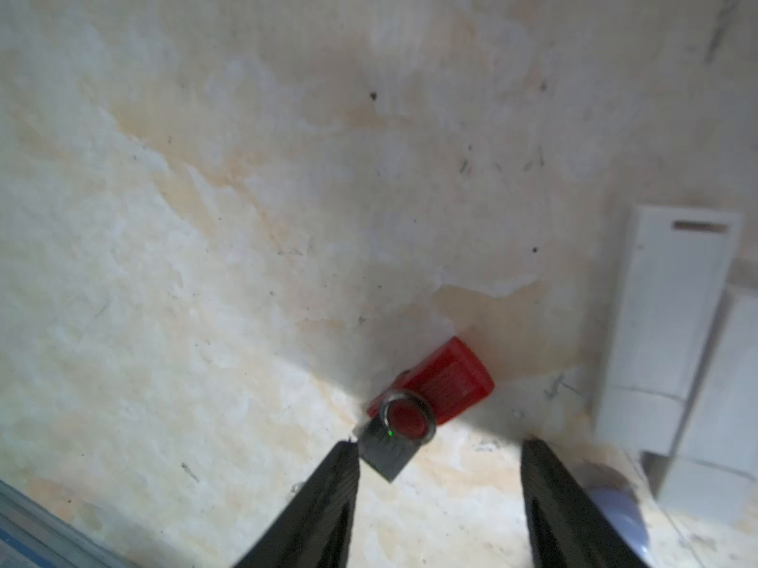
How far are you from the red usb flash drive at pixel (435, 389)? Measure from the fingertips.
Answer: 0.8 in.
